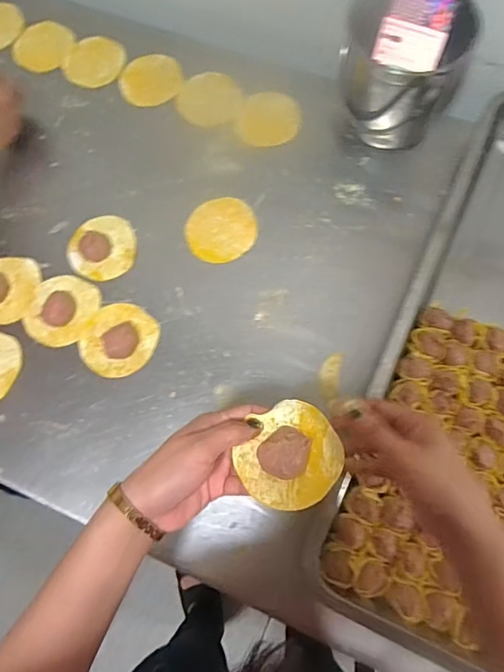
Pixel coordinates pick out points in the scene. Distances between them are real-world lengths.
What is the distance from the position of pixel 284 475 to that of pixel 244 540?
15.4cm

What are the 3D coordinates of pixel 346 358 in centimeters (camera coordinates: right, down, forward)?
(10.3, 2.5, 53.1)

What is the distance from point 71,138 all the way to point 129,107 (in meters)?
0.09

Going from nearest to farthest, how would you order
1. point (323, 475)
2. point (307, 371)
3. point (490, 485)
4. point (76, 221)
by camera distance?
point (323, 475)
point (490, 485)
point (307, 371)
point (76, 221)

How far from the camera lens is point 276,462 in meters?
0.36

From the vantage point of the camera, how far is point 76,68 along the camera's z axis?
2.166 ft

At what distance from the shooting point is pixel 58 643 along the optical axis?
1.019ft

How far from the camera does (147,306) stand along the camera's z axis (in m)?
0.56

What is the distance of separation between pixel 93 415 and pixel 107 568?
21.8 cm

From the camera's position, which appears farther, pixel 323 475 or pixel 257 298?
pixel 257 298

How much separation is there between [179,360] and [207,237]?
0.15 meters

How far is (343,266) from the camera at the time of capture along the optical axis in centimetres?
56.5

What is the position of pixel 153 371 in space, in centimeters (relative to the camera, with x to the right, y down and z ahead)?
(-10.7, 3.9, 53.5)

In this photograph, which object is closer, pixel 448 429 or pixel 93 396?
pixel 448 429

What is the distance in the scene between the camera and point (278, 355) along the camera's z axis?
534 mm

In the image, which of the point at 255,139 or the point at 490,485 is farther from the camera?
the point at 255,139

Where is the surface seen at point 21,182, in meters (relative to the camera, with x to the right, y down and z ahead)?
(-0.288, -0.192, 0.618)

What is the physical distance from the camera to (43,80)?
0.65m

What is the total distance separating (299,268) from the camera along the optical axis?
0.56 metres

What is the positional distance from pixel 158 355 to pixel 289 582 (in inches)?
10.36

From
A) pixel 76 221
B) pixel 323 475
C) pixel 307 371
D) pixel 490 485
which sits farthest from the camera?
pixel 76 221

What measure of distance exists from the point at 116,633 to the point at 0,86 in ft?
3.46

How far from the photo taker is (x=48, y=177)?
621 mm
